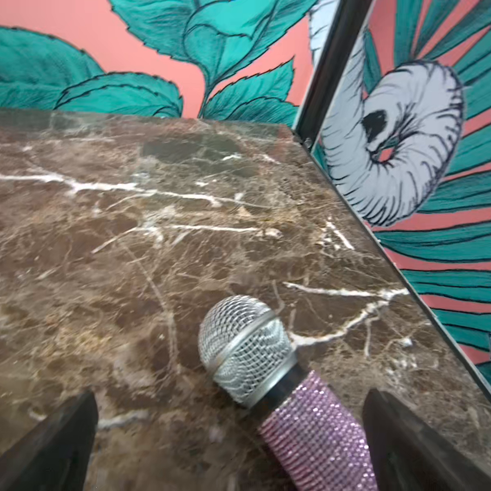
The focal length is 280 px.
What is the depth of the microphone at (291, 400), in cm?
13.6
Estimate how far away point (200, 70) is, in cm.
37.4
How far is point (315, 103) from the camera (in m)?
0.439
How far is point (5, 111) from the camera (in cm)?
30.9
